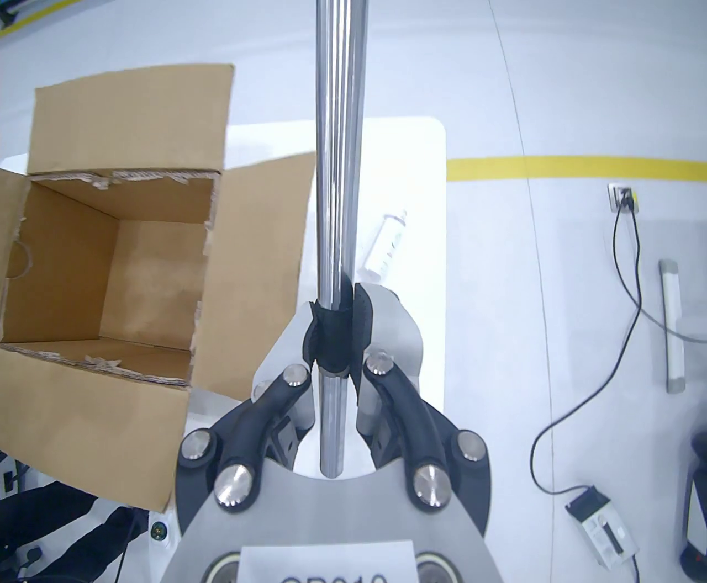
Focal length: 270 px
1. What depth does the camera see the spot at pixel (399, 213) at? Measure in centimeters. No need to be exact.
39 centimeters
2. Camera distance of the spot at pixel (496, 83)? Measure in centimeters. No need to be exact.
106 centimeters
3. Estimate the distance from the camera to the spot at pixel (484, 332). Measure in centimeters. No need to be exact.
93 centimeters
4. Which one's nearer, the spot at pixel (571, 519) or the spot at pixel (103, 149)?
the spot at pixel (103, 149)
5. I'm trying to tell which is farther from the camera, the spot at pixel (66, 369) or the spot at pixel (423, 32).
the spot at pixel (423, 32)
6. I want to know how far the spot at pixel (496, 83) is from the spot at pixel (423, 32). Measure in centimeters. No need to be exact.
43 centimeters
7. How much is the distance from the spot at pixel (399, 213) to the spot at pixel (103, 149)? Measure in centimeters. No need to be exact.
39 centimeters
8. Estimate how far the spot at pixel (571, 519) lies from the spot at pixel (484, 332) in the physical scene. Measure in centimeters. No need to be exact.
67 centimeters
